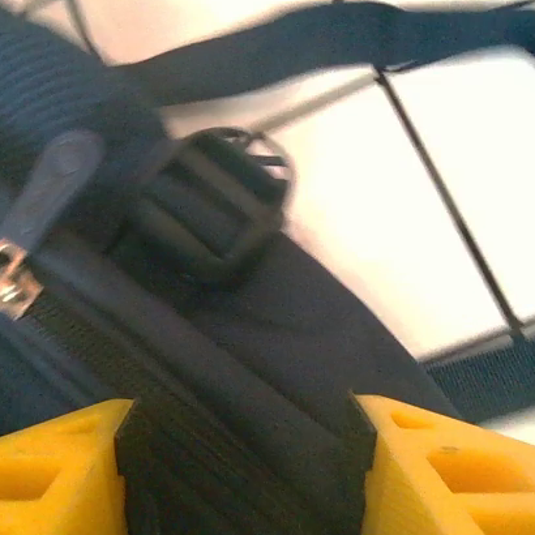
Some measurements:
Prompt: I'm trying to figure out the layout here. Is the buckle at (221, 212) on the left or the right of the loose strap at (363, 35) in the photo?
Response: left

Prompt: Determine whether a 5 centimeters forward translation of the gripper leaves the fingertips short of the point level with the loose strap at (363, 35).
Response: yes

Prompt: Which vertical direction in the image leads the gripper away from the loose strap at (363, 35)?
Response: down

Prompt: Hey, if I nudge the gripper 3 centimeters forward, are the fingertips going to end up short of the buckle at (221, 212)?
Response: yes

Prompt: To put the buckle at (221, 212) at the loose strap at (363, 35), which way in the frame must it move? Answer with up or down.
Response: up

